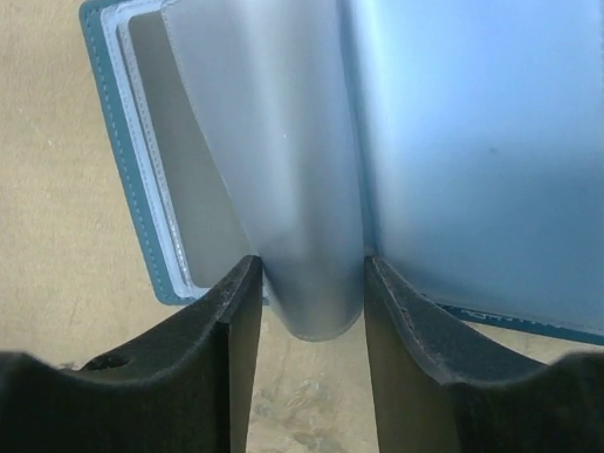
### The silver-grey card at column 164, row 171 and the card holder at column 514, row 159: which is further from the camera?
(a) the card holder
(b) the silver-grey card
(b)

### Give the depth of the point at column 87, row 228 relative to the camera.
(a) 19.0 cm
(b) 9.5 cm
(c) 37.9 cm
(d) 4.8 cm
(a)

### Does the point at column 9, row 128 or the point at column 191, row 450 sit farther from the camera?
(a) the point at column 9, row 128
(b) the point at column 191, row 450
(a)

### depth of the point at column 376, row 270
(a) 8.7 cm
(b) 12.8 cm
(b)

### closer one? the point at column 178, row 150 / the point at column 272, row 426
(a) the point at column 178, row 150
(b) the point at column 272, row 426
(a)

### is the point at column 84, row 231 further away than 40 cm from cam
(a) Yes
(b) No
(b)

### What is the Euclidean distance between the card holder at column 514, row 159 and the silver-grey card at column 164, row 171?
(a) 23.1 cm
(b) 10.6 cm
(b)

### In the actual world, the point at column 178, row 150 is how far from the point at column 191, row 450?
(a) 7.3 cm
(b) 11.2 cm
(b)

